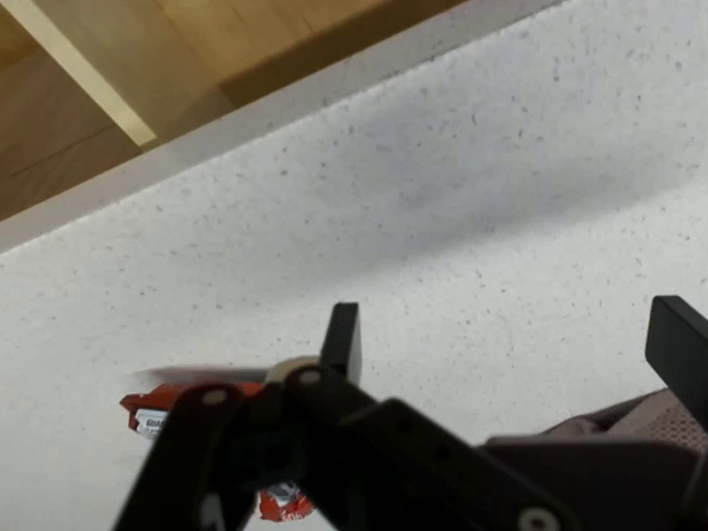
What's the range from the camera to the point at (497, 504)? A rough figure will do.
About 7 cm.
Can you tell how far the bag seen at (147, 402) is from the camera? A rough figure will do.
About 30 cm.
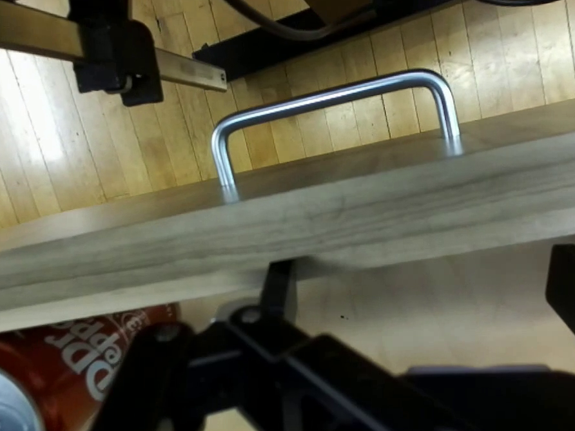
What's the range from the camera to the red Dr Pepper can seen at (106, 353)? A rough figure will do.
About 22 cm.
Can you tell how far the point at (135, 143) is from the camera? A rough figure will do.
About 104 cm.
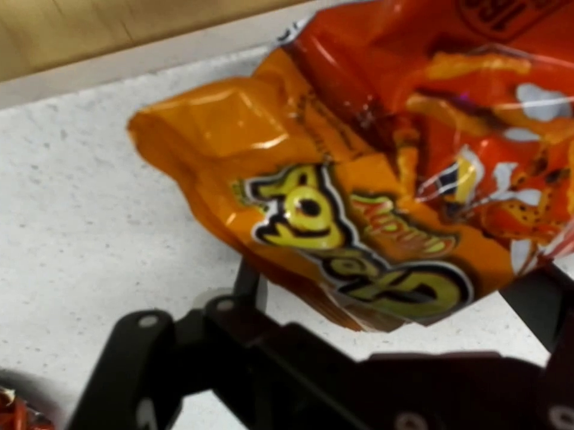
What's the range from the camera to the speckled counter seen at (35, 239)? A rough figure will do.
About 18 cm.
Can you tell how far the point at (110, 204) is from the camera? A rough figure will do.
About 16 cm.
